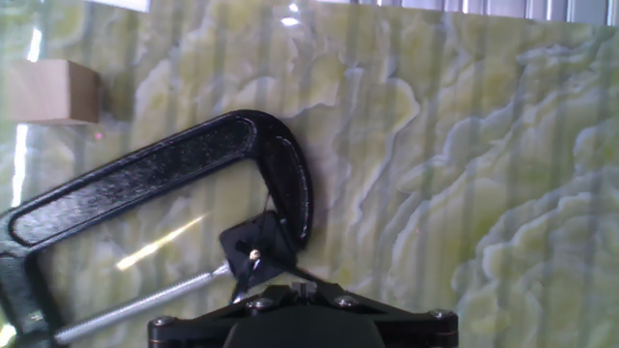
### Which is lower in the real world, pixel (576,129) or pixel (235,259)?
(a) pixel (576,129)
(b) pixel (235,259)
(a) pixel (576,129)

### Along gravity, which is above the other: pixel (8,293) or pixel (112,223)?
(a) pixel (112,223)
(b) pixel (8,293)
(b) pixel (8,293)

